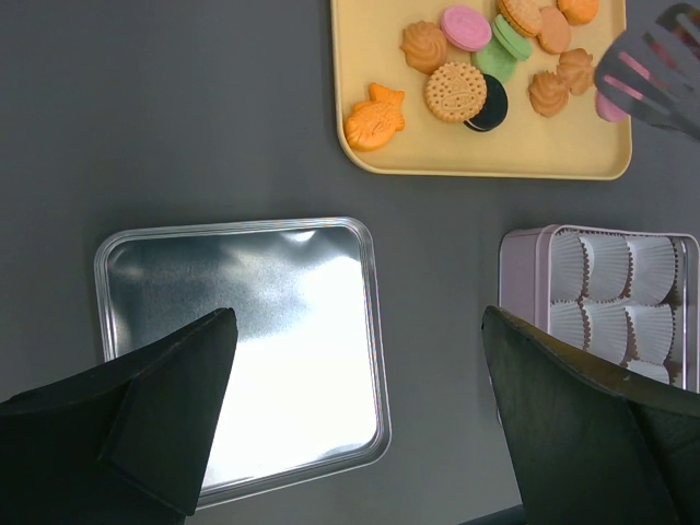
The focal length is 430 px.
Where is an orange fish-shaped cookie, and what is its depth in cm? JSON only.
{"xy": [375, 119], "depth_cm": 31.5}
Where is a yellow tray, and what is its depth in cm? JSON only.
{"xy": [572, 144], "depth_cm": 40.8}
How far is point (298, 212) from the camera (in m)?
0.314
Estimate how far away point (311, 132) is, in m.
0.318
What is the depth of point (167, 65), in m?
0.283
